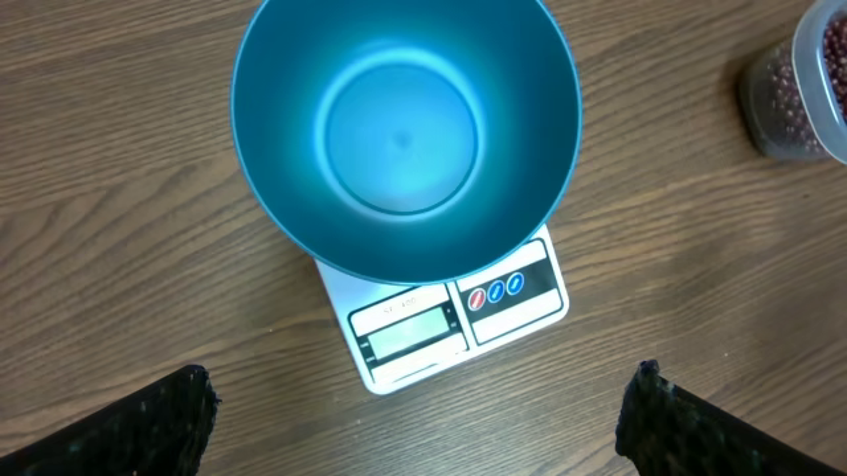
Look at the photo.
Question: Judging by the image, which way, down or up, should the scale at column 416, row 328 go to reach the blue bowl at column 406, row 99?
[A] up [B] down
Answer: A

Question: Does the gripper have to shift right to be in line with the blue bowl at column 406, row 99, which stays put?
[A] Yes [B] No
Answer: B

